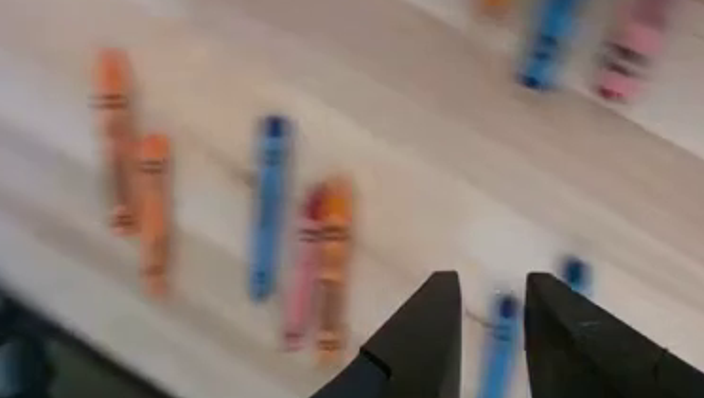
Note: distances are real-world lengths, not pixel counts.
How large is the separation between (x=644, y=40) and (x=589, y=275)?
7.5 centimetres

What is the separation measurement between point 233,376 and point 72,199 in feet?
0.369

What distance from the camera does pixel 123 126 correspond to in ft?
0.834

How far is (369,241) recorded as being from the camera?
8.64 inches

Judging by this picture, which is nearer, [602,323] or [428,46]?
[602,323]

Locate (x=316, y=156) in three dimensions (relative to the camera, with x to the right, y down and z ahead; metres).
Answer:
(-0.011, -0.014, 0.210)

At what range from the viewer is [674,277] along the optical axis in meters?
0.164

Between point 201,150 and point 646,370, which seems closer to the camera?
point 646,370

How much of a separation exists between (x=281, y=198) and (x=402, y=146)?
58 millimetres

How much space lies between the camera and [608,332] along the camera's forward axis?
7.7cm

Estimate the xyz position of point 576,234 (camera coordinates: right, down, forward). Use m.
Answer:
(0.066, 0.010, 0.174)

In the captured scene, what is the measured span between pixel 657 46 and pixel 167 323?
26.7 centimetres

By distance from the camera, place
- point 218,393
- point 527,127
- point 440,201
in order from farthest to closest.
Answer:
point 218,393, point 440,201, point 527,127

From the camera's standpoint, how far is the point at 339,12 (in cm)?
17.7

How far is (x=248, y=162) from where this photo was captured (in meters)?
0.229

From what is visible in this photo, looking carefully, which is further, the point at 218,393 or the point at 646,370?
the point at 218,393

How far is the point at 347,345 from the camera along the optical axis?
259mm

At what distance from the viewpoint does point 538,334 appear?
93mm

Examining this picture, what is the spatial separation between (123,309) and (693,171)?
11.31 inches

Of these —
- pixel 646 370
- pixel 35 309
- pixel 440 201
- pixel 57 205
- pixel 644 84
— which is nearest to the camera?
pixel 646 370

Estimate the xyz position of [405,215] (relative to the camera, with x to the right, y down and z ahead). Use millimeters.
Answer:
(19, 5, 205)

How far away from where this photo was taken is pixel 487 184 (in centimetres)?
18.1

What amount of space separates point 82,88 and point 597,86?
19.7cm
